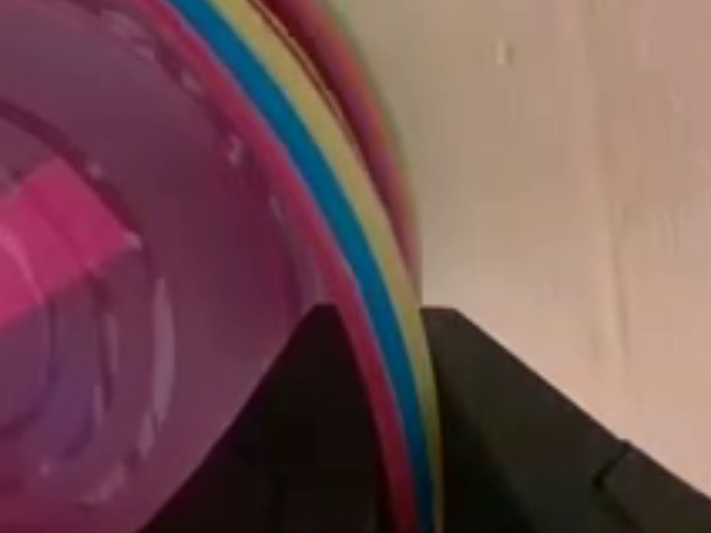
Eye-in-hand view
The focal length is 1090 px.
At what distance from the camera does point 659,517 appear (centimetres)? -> 6.8
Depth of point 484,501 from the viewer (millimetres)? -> 80
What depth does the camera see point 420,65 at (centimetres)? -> 18.0
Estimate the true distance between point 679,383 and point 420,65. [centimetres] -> 6.9
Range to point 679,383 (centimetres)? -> 18.8
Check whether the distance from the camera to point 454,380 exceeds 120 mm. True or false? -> false
